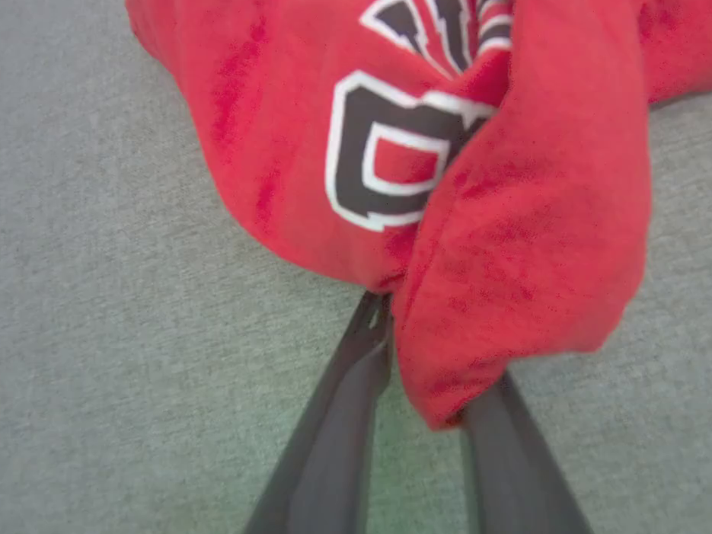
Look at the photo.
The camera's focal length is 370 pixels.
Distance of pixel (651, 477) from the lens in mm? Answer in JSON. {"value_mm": 80}
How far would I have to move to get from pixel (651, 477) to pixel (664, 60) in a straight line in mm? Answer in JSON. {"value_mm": 104}
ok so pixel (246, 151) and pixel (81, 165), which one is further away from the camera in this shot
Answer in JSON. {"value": "pixel (81, 165)"}
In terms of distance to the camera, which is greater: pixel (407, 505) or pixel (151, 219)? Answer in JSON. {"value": "pixel (151, 219)"}
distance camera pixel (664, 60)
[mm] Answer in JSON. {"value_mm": 82}
